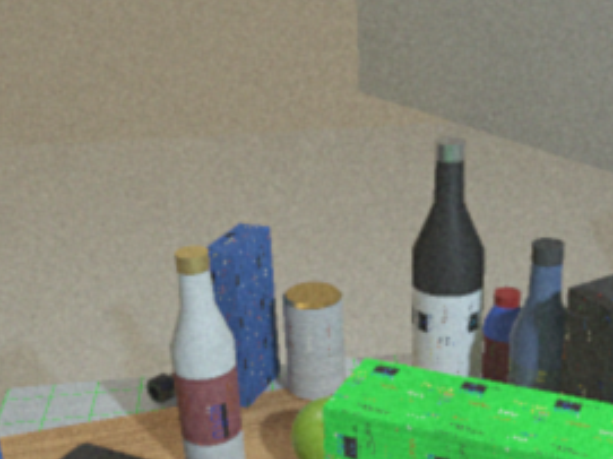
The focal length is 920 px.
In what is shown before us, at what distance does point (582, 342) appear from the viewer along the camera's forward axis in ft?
2.602

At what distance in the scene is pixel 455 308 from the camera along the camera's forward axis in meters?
0.915

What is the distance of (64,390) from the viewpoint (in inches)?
42.55

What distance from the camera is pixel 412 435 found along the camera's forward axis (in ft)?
1.475

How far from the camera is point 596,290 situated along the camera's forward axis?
788 mm

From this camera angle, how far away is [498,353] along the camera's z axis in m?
0.989
